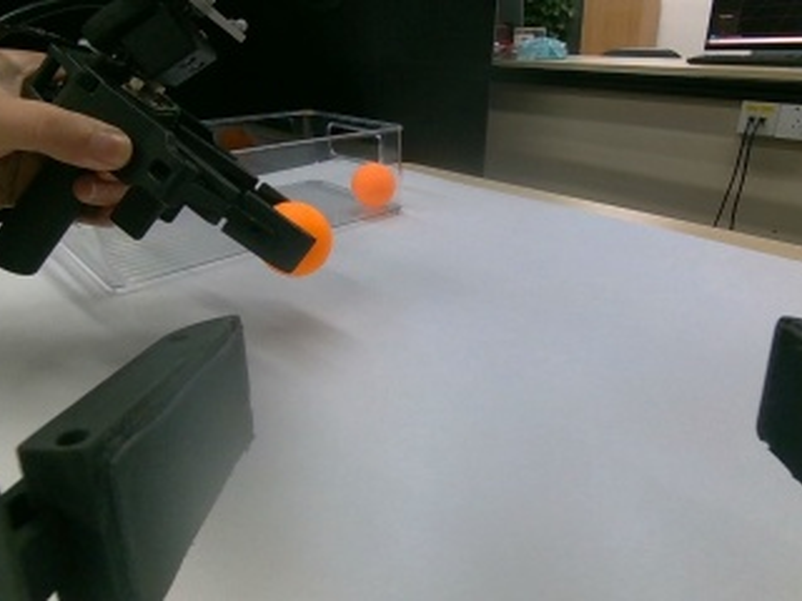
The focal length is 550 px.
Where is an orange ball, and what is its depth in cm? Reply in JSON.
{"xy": [374, 181], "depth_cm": 47.5}
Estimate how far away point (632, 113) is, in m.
1.564
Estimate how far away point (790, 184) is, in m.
1.362
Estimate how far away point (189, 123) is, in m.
0.295
